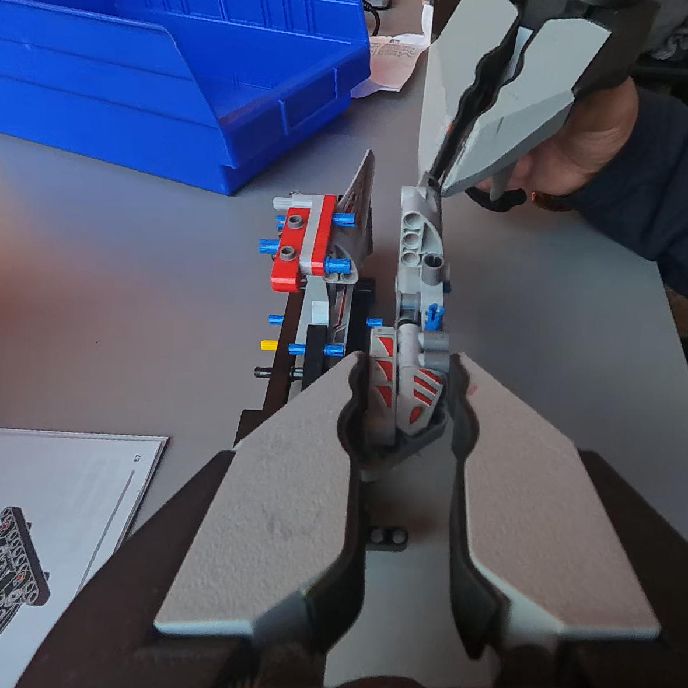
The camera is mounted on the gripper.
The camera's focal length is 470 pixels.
relative depth the surface at (586, 156) wrt the grey-red-black brick model at pixel (411, 376):
5 inches
the surface at (447, 369) camera distance:
5 inches
lens-to-surface at (537, 329) distance:
10 inches
measured depth of the surface at (74, 195):
15 inches
the surface at (576, 153) or the surface at (578, 17) farther away:
the surface at (576, 153)
the surface at (684, 475) depth value:
7 inches
line length the surface at (576, 153) to the grey-red-black brick model at pixel (411, 376):
8 inches
